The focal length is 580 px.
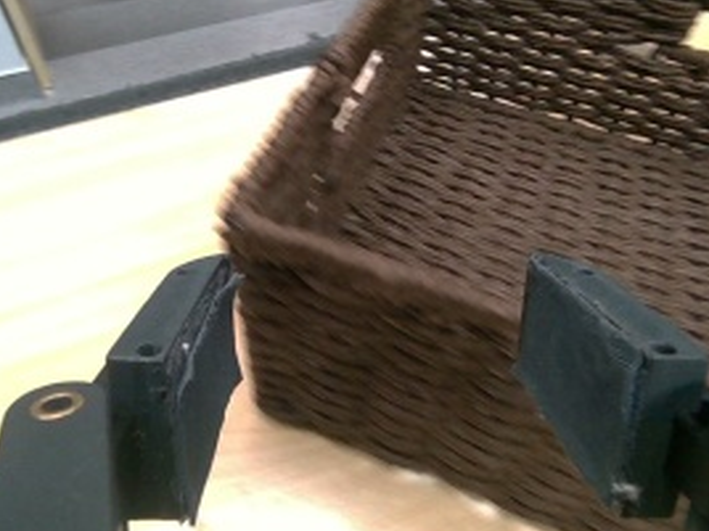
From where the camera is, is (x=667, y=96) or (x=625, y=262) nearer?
(x=625, y=262)

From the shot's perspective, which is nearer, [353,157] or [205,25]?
[353,157]

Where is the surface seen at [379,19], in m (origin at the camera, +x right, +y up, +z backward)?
(0.012, 0.121, -0.284)

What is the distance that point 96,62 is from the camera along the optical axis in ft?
4.634

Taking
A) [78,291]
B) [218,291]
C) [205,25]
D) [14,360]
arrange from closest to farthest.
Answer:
[218,291]
[14,360]
[78,291]
[205,25]

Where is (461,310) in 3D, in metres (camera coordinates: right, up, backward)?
(0.031, -0.013, -0.171)

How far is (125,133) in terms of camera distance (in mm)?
363

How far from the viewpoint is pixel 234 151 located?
35.6 centimetres

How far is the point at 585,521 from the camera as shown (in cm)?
21.3

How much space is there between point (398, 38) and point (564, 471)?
244 millimetres

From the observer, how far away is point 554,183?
1.105ft

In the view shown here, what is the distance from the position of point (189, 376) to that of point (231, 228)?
4.46 inches

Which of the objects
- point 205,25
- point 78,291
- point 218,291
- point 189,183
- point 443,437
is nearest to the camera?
point 218,291

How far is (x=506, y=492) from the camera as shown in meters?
0.222

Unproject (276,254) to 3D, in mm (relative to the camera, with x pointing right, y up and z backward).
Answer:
(-25, 3, -182)

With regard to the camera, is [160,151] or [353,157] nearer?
[353,157]

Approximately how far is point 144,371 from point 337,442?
0.187 metres

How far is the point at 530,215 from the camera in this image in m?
0.320

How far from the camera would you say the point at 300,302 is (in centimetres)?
19.3

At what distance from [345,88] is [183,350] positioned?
211 mm

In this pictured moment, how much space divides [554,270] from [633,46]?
0.310 m

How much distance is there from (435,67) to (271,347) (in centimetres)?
24.6

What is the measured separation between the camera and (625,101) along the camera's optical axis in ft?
1.168
